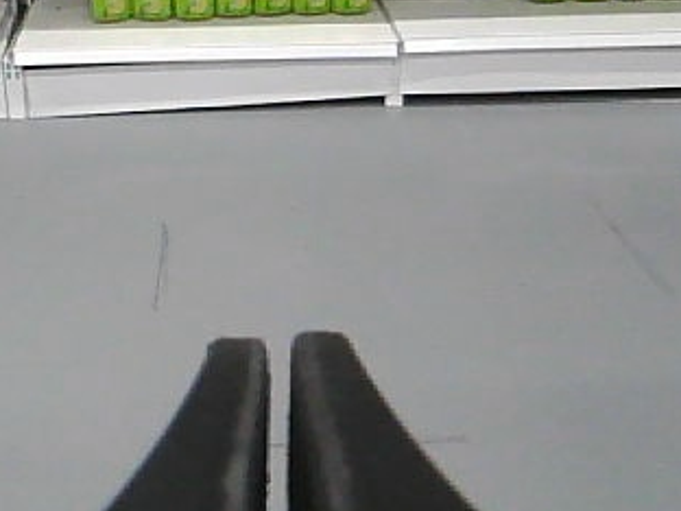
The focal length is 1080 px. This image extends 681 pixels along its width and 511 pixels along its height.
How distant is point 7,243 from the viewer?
1.980m

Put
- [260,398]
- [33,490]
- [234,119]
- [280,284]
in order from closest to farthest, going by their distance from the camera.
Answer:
[260,398] < [33,490] < [280,284] < [234,119]

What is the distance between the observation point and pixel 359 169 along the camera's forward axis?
7.474 ft

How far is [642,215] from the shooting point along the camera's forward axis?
7.025 ft

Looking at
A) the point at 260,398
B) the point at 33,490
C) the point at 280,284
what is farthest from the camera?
the point at 280,284

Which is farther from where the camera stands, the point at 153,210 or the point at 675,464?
the point at 153,210

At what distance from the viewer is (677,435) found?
159.2 centimetres

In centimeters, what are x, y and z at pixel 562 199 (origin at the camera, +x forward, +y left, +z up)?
(218.3, -43.7, 11.2)

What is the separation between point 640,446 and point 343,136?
3.521 ft

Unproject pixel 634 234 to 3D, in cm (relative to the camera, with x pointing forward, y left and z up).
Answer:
(207.4, -54.5, 4.1)

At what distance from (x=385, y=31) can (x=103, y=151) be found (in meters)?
0.723

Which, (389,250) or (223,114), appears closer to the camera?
(389,250)

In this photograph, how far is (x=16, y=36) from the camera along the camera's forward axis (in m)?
2.493

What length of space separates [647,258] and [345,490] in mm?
1995

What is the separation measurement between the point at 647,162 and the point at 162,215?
1.031 metres

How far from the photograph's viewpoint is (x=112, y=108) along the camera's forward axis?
2.468 m

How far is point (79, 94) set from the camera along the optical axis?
7.993ft

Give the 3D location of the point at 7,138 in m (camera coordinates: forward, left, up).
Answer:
(2.361, 0.742, 0.258)

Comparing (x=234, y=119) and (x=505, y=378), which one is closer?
(x=505, y=378)

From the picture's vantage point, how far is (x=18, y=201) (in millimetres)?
2120

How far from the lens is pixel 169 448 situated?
0.092 m

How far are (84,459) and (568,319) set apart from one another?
2.667ft
